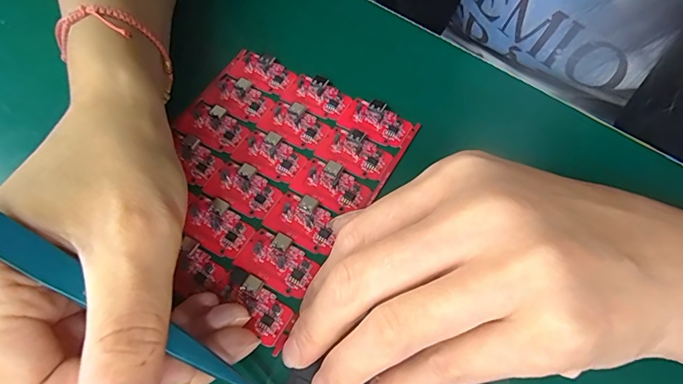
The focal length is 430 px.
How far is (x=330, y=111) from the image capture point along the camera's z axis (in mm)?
229

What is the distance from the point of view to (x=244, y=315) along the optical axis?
0.162 m

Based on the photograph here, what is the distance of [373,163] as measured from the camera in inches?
8.33

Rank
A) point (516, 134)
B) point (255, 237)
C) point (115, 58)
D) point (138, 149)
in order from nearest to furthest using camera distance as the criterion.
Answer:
point (138, 149) < point (115, 58) < point (255, 237) < point (516, 134)

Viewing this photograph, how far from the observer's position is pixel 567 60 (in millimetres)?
257

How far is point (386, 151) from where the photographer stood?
214 mm

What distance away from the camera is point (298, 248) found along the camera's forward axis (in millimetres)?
192

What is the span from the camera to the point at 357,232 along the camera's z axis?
0.147 meters

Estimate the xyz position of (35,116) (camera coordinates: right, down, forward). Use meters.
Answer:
(-0.170, -0.042, 0.237)

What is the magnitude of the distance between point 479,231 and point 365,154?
0.101 metres

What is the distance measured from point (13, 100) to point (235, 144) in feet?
0.445

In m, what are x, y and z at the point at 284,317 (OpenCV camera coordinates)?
(-0.023, 0.052, 0.177)

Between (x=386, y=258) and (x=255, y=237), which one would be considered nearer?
(x=386, y=258)

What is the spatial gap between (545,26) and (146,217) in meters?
0.245

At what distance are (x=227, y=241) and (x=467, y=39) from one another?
24.4 cm

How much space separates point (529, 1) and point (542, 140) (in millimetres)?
94

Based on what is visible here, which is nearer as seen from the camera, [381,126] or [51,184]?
[51,184]

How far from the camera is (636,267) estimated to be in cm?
12.0

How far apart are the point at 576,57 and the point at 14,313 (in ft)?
0.946

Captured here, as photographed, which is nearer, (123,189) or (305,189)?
(123,189)

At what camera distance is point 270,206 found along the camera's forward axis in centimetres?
20.3

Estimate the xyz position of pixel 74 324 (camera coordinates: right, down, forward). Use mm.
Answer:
(-84, 42, 134)

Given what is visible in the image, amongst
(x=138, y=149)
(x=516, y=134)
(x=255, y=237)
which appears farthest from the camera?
(x=516, y=134)
